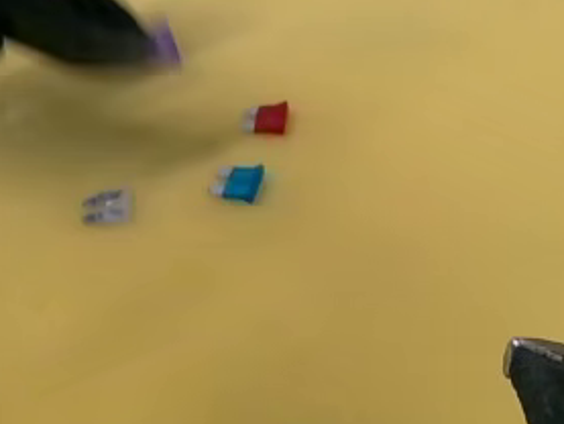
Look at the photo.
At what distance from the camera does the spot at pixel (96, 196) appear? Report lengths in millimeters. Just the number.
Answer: 292
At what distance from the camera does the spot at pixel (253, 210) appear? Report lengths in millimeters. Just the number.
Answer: 286
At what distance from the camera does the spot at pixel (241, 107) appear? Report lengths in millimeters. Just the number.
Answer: 331
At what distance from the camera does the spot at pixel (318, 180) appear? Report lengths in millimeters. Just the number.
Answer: 297
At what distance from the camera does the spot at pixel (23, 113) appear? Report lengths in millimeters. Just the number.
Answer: 332
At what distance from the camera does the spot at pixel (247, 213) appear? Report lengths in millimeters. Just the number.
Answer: 285
